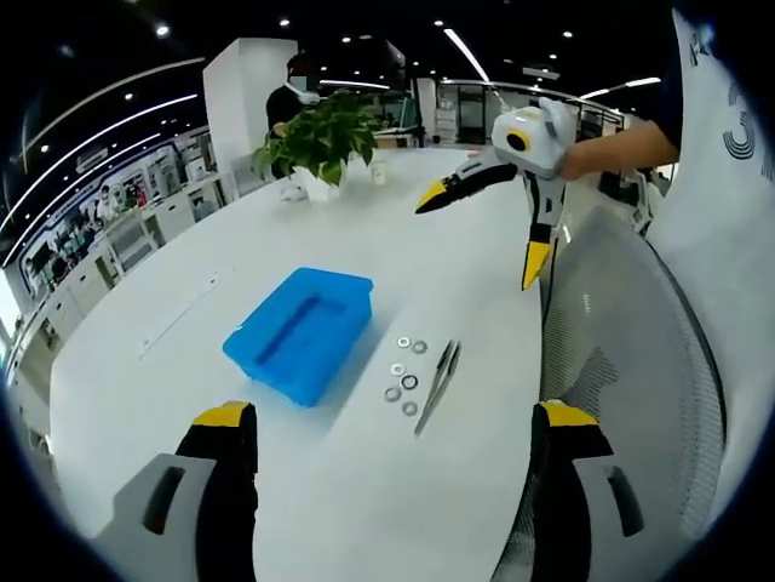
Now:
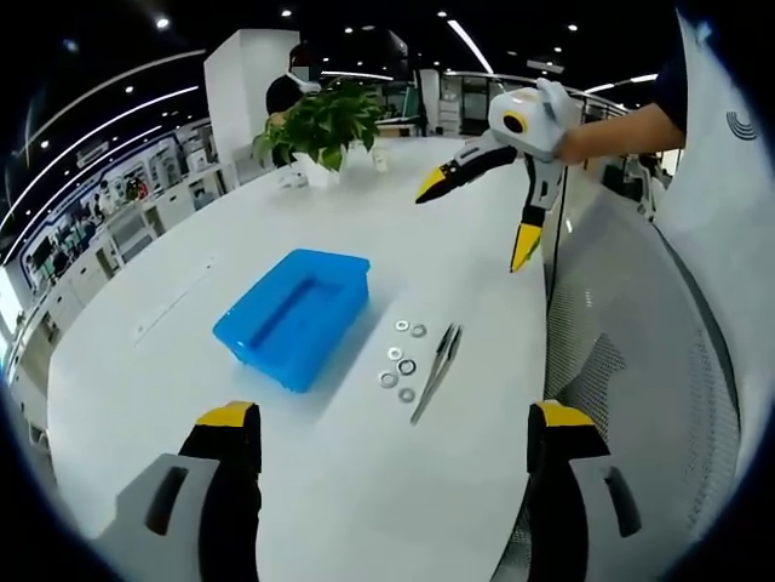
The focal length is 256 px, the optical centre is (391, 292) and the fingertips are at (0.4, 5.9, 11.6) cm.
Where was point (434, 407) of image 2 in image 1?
[436, 419]
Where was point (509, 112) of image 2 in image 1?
[512, 130]
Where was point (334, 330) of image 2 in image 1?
[340, 347]
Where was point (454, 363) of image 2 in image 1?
[454, 378]
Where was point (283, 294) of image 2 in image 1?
[289, 311]
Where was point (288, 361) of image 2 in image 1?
[296, 377]
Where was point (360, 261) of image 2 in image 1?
[363, 281]
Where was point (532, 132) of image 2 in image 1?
[534, 150]
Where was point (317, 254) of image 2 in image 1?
[321, 272]
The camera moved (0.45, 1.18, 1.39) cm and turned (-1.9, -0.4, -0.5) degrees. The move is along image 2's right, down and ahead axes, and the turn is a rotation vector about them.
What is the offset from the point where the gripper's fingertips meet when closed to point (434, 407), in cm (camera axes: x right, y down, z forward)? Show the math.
Match in image 1: (436, 419)
Lens distortion: small
Corrected for the turn = (436, 419) rotated by (1.9, 0.4, 0.5) degrees = (436, 409)
Parallax in x = 436 − 434 = 2 px, too small to triangulate
Depth ≈ 21.0 cm
Right of the camera ≈ 3.8 cm
Down from the camera ≈ 10.2 cm
From the fingertips = (right, down, depth) − fingertips = (3.8, 10.2, 21.0) − (0.4, 5.9, 11.6) = (3.4, 4.3, 9.4) cm
Would closing now pinch that exact spot? no
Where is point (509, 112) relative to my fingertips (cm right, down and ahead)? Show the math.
Match in image 1: (512, 130)
Lens distortion: too large to triangulate
Depth ≈ 17.7 cm
Right of the camera ≈ 11.0 cm
Down from the camera ≈ -16.9 cm
From the fingertips = (right, down, depth) − fingertips = (11.0, -16.9, 17.7) − (0.4, 5.9, 11.6) = (10.6, -22.8, 6.1) cm
Would closing now pinch that exact spot? no
